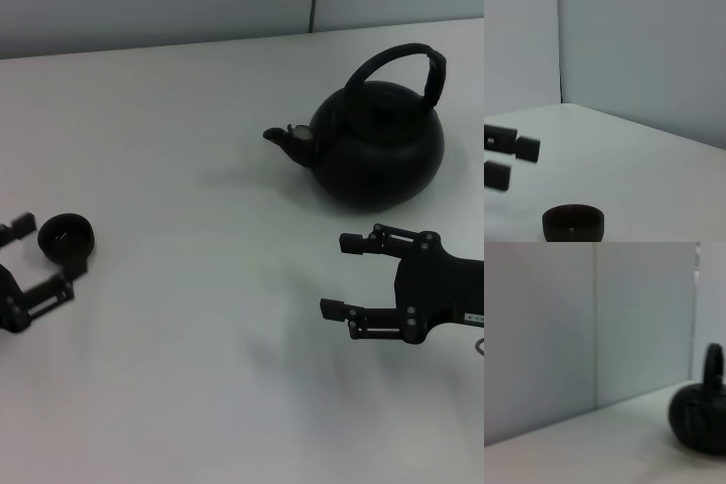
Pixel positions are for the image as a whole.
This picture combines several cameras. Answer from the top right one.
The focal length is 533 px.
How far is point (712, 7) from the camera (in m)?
0.67
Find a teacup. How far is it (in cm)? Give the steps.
Location: (573, 228)
Endpoints: (543, 231), (603, 231)
Size in pixels = 603 − 543 = 60 px
Actual size ≈ 4.8 cm
Distance = focal length × actual size / size in pixels = 533 × 4.8 / 60 = 42.6 cm
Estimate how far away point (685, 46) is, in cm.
71.8
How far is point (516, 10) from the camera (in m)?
0.90
